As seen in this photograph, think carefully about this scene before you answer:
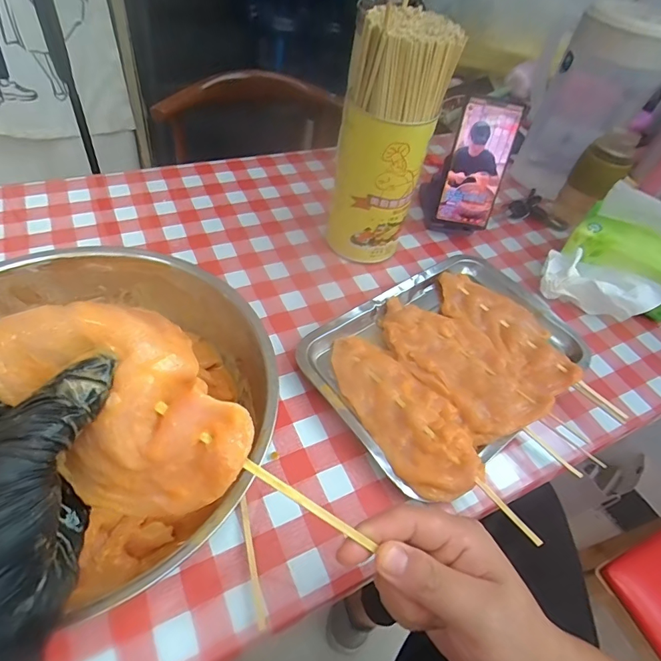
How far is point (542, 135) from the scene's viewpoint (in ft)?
2.216

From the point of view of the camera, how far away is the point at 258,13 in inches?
55.55

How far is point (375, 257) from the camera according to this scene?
545 mm

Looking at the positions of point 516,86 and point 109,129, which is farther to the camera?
point 109,129

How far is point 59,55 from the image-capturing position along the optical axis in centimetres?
95.8

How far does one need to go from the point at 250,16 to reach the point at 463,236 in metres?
1.443

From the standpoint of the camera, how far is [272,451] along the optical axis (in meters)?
0.379

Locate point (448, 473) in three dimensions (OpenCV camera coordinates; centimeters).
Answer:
(9.8, 11.9, 35.5)

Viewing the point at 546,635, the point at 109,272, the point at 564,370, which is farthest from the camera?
the point at 564,370

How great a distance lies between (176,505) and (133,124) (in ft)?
3.911

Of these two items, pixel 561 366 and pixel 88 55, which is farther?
pixel 88 55

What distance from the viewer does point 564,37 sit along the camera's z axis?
0.636m

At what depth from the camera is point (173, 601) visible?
0.300m

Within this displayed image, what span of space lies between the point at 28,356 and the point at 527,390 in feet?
1.326

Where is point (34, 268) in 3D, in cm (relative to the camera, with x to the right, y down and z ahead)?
(-24.9, -5.2, 36.1)

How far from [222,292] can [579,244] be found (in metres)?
0.429

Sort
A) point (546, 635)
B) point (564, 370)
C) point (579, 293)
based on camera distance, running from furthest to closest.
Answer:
point (579, 293) > point (564, 370) > point (546, 635)

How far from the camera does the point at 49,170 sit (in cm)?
118.6

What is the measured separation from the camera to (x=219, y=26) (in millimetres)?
1630

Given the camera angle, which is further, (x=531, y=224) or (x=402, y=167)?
(x=531, y=224)

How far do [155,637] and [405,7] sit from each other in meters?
0.565

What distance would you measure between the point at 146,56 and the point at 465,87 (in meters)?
0.815

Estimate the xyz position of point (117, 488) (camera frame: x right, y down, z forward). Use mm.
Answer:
(-105, 78, 211)
